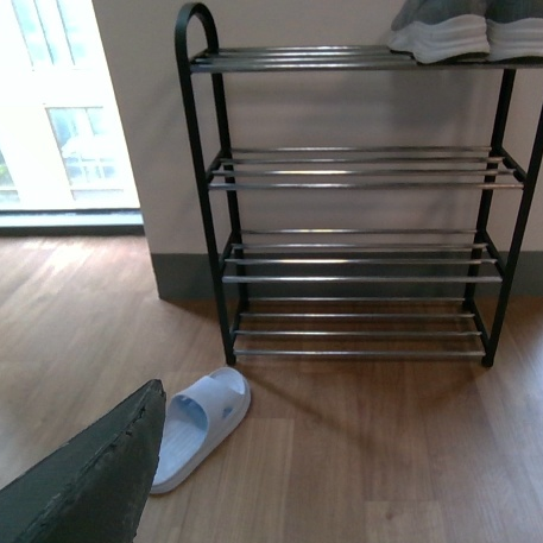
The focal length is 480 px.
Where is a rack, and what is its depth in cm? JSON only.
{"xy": [411, 302], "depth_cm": 104.3}
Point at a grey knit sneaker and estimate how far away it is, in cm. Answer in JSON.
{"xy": [437, 30], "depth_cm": 52.5}
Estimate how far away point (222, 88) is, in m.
0.782
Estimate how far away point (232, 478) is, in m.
0.690
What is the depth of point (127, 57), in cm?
77.7
